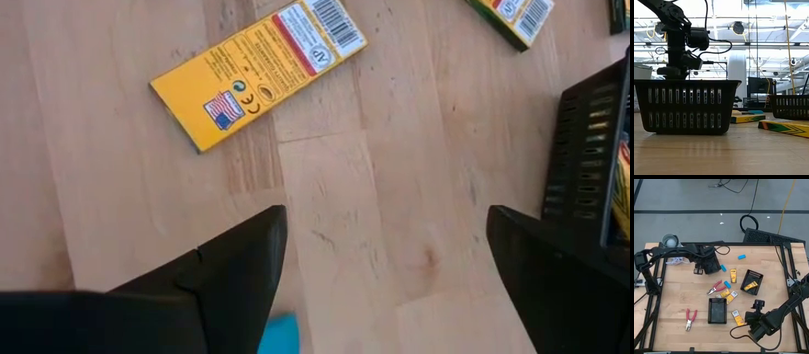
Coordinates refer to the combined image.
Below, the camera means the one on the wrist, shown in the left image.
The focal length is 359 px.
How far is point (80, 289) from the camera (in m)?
0.15
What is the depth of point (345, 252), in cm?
19.0
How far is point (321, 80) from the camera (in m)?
0.18
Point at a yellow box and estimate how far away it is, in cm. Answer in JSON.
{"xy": [259, 64], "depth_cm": 16.6}
